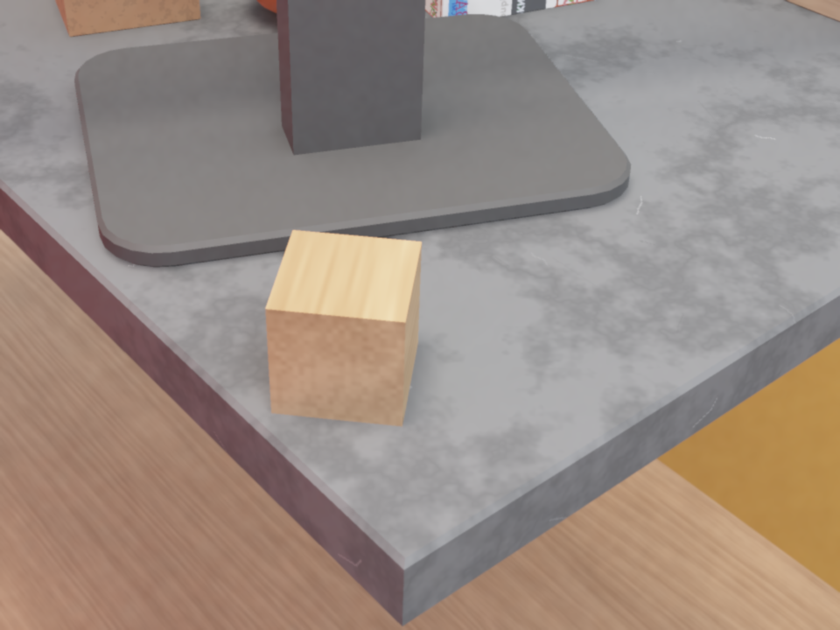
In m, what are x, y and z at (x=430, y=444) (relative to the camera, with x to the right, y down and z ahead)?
(0.003, 0.042, 0.411)

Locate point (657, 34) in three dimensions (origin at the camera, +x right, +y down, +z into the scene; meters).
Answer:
(0.121, -0.143, 0.652)

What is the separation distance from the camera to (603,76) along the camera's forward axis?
2.015 ft

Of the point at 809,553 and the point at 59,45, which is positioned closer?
the point at 59,45

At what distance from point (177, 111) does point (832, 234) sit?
0.280 meters

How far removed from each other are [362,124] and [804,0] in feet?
0.939

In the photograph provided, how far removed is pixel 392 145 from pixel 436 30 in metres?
0.113

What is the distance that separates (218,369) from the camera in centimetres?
43.7

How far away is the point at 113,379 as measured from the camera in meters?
1.665

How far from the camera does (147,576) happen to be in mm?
1410

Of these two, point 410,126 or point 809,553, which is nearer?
point 410,126

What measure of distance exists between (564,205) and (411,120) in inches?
2.95

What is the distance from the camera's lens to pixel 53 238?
49.8 cm

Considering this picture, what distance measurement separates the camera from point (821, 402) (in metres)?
1.332

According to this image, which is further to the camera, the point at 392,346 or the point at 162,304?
the point at 162,304

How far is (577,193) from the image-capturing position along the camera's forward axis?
1.690ft

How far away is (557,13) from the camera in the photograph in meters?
0.668
